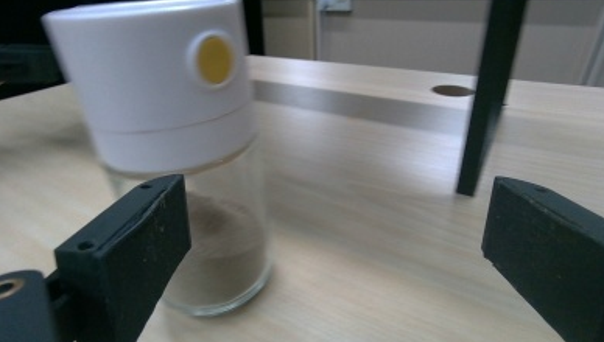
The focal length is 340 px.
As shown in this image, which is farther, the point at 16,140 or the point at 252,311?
the point at 16,140

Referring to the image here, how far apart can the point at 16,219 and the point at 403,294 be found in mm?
289

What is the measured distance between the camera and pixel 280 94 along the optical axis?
0.495m

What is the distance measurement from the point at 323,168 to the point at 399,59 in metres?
1.395

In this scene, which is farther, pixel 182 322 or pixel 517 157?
pixel 517 157

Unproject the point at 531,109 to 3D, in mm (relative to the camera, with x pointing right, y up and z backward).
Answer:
(279, 75, -406)

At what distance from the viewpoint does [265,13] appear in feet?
5.873

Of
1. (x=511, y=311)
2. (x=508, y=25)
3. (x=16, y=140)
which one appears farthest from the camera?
(x=16, y=140)

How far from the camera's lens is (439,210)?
0.810 feet

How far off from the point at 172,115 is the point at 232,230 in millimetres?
63

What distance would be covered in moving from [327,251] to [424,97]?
323 millimetres

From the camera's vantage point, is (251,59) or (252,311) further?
(251,59)

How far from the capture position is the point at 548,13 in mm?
1183

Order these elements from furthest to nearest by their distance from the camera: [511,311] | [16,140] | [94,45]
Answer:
[16,140] → [511,311] → [94,45]

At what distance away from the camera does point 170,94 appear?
0.122 m

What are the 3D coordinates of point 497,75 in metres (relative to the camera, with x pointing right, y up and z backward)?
(0.126, 0.062, -0.216)

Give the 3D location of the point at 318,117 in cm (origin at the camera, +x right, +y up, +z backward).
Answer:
(2.0, 6.5, -41.1)

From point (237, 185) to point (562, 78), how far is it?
1.534m

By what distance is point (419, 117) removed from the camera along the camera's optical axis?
399mm

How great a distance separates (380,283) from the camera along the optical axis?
0.632 feet

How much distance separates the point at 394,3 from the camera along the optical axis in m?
1.435

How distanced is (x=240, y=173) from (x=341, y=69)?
0.495 m

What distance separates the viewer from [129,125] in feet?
0.409
